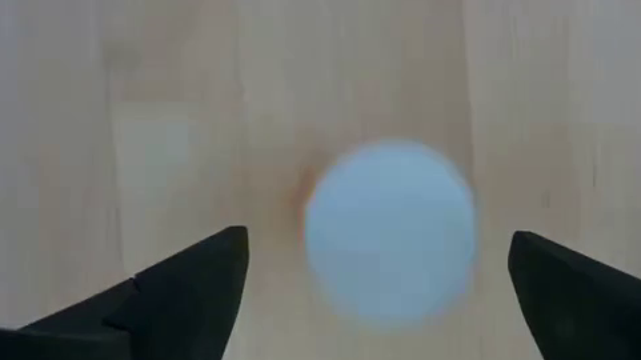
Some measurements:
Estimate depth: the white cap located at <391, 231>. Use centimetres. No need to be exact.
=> 11 centimetres
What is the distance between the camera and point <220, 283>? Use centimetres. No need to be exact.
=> 9 centimetres
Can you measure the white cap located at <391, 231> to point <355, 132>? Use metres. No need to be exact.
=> 0.07 metres
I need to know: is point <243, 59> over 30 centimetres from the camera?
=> no
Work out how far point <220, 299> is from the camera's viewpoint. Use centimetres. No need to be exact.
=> 9 centimetres
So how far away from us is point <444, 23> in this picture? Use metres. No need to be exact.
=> 0.18 metres
